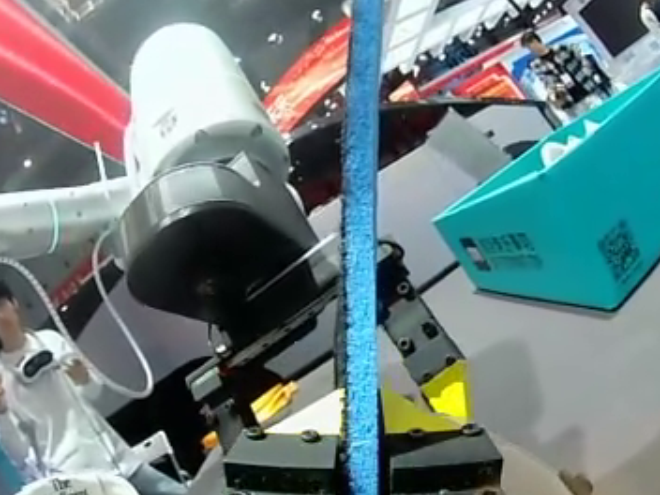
<question>which of the insole located at column 360, row 192 and the point at column 263, row 342 does the camera see from farther away</question>
<answer>The point at column 263, row 342.</answer>
<question>Find the distance between the point at column 252, row 23 and the camera. Answer in m.</question>
<answer>Depth: 5.66 meters.</answer>
<question>Give me the range from the camera to the point at column 293, row 40. Answer in m.</question>
<answer>I'd estimate 6.35 meters.</answer>
<question>How much more distant than the point at column 360, row 484 is the point at column 186, row 12 in m?</question>
<answer>Just about 4.82 meters.</answer>
<question>Taking 1 meter as the threshold, is the point at column 484, row 104 beyond it from the camera? Return a boolean.</question>
<answer>true</answer>
<question>how far away is the point at column 263, row 454 from the camera in this shot
Answer in m.</question>
<answer>The point at column 263, row 454 sits about 0.08 meters away.</answer>
